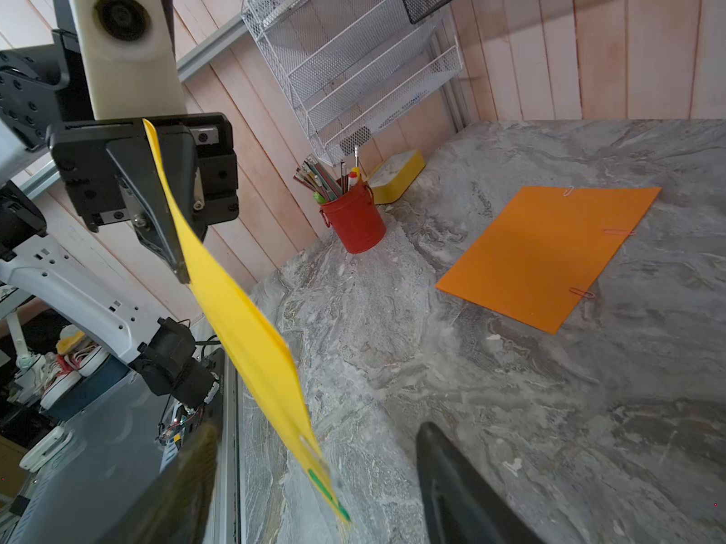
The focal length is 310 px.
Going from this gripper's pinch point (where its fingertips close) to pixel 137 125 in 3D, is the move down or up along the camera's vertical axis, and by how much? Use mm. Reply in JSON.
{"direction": "up", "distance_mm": 124}

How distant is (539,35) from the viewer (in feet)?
1.81

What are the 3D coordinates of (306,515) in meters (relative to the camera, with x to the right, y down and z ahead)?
(-0.059, 0.229, 0.303)

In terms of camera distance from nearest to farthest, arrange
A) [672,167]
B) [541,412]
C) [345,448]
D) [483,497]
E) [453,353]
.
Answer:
[483,497]
[541,412]
[345,448]
[453,353]
[672,167]

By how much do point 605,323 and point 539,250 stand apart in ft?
0.38

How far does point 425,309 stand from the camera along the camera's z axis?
1.394ft

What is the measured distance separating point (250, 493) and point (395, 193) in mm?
560

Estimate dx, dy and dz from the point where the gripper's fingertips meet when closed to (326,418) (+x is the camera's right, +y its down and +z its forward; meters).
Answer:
(-0.034, 0.118, 0.278)

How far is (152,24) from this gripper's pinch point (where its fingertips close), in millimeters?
185

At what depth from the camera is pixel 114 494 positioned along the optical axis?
444 mm

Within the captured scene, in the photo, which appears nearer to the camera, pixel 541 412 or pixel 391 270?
pixel 541 412

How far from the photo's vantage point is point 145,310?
0.41 meters

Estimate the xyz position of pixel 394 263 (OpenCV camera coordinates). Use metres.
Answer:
(0.049, -0.015, 0.529)

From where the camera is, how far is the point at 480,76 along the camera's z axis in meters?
0.69

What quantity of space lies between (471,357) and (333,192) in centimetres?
34.6

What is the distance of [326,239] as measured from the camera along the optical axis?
2.399 feet

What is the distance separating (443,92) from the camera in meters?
0.78

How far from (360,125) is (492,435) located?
0.55 metres

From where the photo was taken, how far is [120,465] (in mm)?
487

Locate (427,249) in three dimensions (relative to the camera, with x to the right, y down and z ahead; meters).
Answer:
(0.100, -0.035, 0.514)

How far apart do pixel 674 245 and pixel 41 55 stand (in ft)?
1.83

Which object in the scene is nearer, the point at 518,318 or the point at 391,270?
the point at 518,318

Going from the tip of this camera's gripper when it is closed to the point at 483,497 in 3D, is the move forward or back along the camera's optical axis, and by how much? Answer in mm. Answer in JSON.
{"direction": "back", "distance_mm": 25}

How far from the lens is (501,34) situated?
0.60 meters

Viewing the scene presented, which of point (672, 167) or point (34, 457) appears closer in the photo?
point (672, 167)

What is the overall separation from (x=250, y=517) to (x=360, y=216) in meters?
0.44

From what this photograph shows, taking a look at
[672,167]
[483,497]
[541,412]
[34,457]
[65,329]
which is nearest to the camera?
[483,497]
